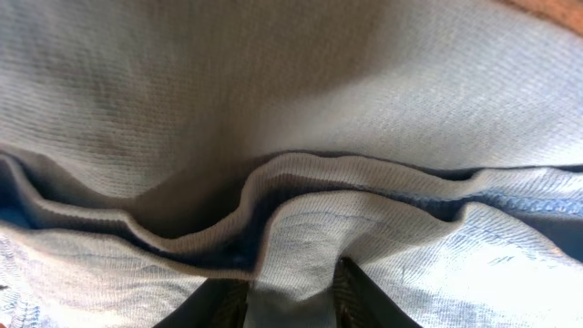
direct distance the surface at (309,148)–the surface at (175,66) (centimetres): 3.5
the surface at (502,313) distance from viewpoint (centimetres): 10.5
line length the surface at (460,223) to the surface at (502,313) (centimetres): 5.3
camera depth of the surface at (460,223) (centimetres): 8.1
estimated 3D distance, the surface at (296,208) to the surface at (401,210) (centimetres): 2.8
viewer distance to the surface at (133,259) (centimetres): 8.2
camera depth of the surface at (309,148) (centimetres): 7.4
